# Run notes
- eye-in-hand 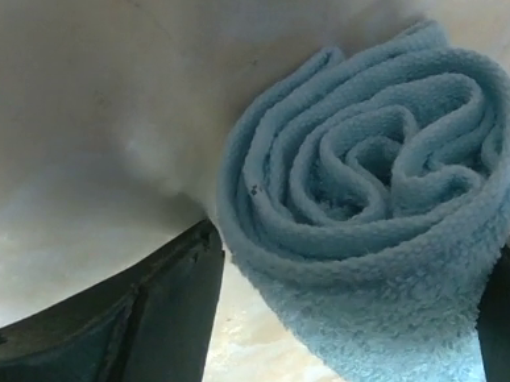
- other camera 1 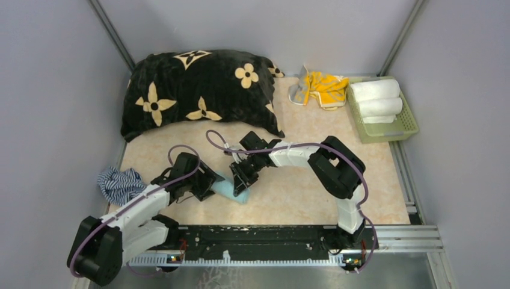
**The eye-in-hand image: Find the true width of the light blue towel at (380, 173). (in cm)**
6.1

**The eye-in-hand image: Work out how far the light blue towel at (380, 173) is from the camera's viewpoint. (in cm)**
12.9

